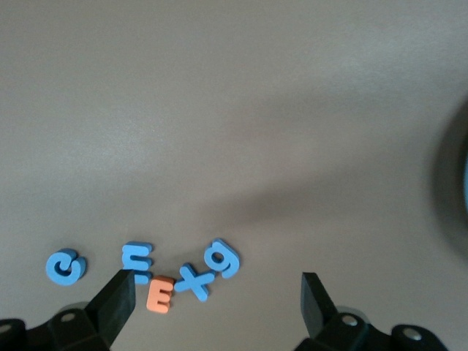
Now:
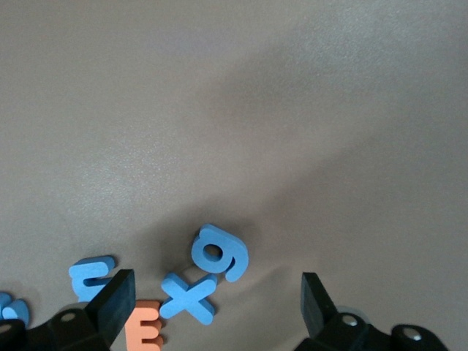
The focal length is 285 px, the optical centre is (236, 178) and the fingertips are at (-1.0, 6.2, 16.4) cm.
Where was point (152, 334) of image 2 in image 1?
[165, 299]
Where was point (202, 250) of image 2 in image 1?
[211, 254]
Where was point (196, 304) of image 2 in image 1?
[198, 287]
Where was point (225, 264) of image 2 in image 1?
[223, 266]
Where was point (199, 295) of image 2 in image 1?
[201, 282]
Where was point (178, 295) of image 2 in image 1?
[188, 278]
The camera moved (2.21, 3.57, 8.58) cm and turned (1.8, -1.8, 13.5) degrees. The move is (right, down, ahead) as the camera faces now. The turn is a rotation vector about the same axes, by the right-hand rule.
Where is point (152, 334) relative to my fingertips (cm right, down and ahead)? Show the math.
In image 1: (165, 299)
Lens distortion: small
Corrected for the turn = (165, 299) rotated by (-1.8, 1.8, -13.5) degrees = (205, 321)
Parallax in x = 205 - 152 = 53 px
Pixels from centre = 205 - 236 = -31 px
Depth = (focal length * move right - pixels from centre * move ahead) / parallax = (285 * 2.21 - (-31) * 8.58) / 53 = (629.85 - (-265.98)) / 53 = 895.83 / 53 = 16.9 cm
Right of the camera: about -5.0 cm
Down from the camera: about 9.4 cm
Offset = (right, down, depth) - fingertips = (-5.0, 9.4, 16.9) - (-1.0, 6.2, 16.4) = (-4.0, 3.2, 0.5) cm
Would closing now pinch that exact spot? no
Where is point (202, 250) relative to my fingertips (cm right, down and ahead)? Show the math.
In image 1: (211, 254)
Lens distortion: small
Corrected for the turn = (211, 254) rotated by (-1.8, 1.8, -13.5) degrees = (239, 266)
Parallax in x = 239 - 202 = 37 px
Pixels from centre = 239 - 236 = 3 px
Depth = (focal length * move right - pixels from centre * move ahead) / parallax = (285 * 2.21 - 3 * 8.58) / 37 = (629.85 - 25.74) / 37 = 604.11 / 37 = 16.3 cm
Right of the camera = (x - centre x) * depth / focal length = (202 - 236) * 16.3 / 285 = -1.9 cm
Down from the camera = (y - centre y) * depth / focal length = (250 - 178) * 16.3 / 285 = 4.1 cm
Offset = (right, down, depth) - fingertips = (-1.9, 4.1, 16.3) - (-1.0, 6.2, 16.4) = (-0.9, -2.1, -0.1) cm
Would closing now pinch that exact spot? no
